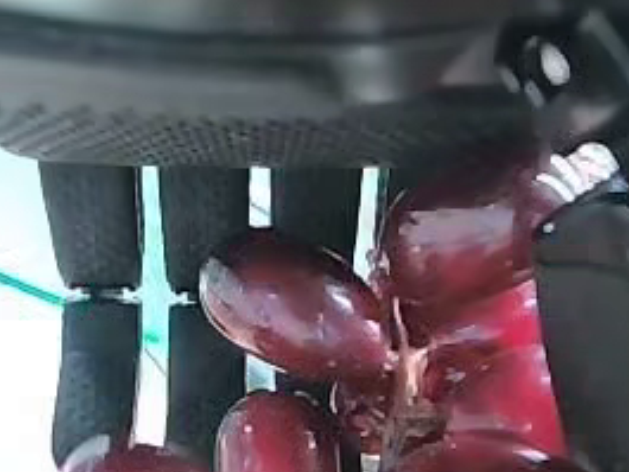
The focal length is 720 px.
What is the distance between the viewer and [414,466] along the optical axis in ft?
0.260

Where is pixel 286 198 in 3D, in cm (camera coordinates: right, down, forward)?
(-0.4, -0.6, 11.3)

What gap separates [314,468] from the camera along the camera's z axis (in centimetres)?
10.7

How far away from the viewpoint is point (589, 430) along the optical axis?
0.075m

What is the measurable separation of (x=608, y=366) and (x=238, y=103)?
0.133ft

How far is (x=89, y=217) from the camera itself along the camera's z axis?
0.396 ft

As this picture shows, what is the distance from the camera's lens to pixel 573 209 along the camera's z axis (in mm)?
65

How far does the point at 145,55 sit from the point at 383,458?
0.070 metres

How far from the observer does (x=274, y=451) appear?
0.328 ft

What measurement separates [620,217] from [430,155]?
2.2cm

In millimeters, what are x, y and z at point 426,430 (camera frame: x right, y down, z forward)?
(15, 26, 97)

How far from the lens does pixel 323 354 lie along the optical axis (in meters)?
0.098

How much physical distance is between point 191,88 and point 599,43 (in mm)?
30

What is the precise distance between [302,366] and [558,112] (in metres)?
0.051

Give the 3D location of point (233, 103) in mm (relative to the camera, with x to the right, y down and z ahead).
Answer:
(-7, -11, 61)

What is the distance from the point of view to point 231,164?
77 millimetres

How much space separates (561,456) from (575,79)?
0.129 feet

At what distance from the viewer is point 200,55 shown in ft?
0.190
